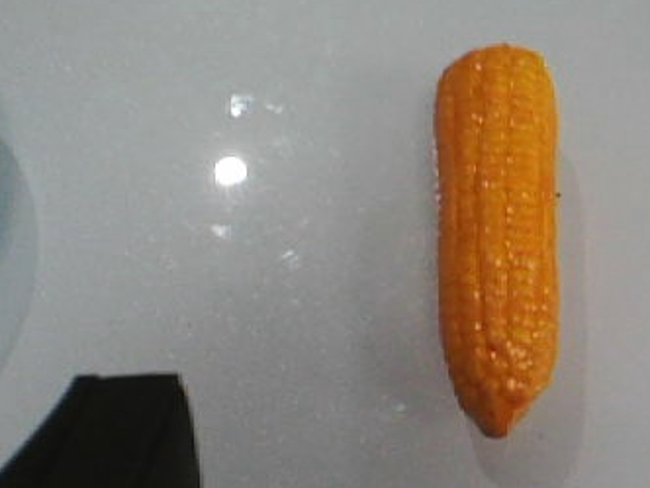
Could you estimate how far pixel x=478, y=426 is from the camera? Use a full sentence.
Judging by eye, pixel x=478, y=426 is 30.8 cm from the camera.
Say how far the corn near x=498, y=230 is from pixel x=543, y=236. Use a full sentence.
The real-world distance between the corn near x=498, y=230 and pixel x=543, y=236 is approximately 1.6 cm.
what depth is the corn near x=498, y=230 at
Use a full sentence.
The corn near x=498, y=230 sits 30.8 cm from the camera.
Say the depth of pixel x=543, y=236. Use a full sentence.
From where the picture was taken, pixel x=543, y=236 is about 31.1 cm away.
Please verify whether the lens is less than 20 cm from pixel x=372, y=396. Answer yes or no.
no
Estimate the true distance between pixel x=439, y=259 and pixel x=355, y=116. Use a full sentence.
The distance of pixel x=439, y=259 from pixel x=355, y=116 is about 8.8 cm.
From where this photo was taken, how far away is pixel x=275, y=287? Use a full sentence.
Along the camera's viewing axis, pixel x=275, y=287 is 35.4 cm out.
